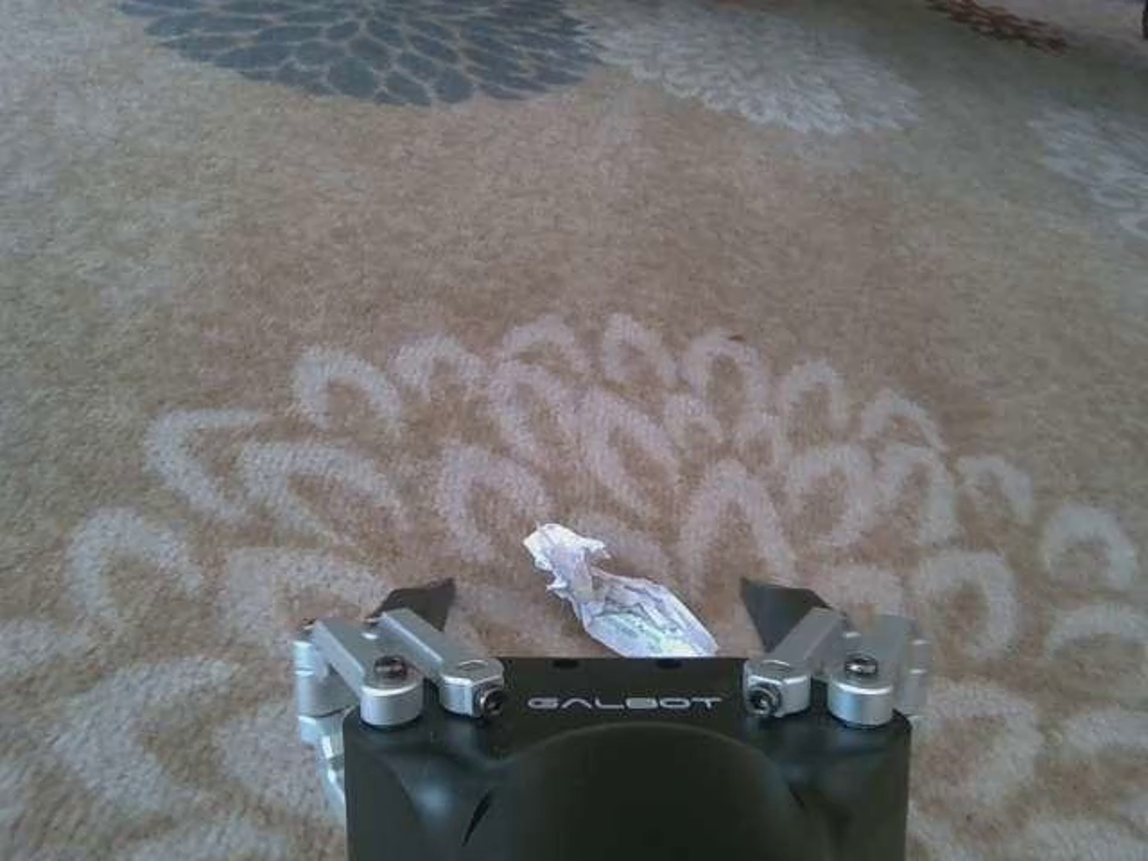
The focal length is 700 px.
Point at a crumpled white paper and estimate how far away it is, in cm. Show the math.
Pixel: (616, 601)
Edges: (592, 637), (632, 578)
Size in pixels = sqrt((632 - 592)**2 + (637 - 578)**2) = 71 px
True size ~ 2.2 cm
Distance = focal length * true size / size in pixels = 700 * 2.2 / 71 = 21.7 cm
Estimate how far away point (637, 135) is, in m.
0.472
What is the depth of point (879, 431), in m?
0.307
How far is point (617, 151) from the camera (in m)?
0.450
